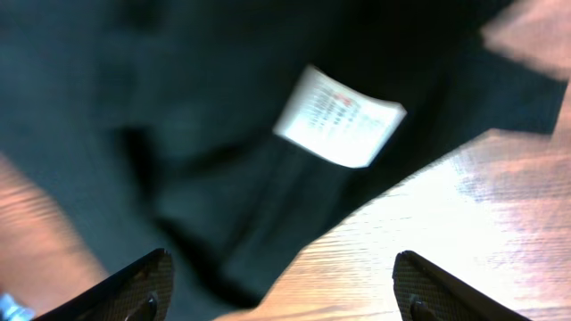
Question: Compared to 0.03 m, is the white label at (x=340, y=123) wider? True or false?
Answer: True

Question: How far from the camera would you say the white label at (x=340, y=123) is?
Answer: 0.153 m

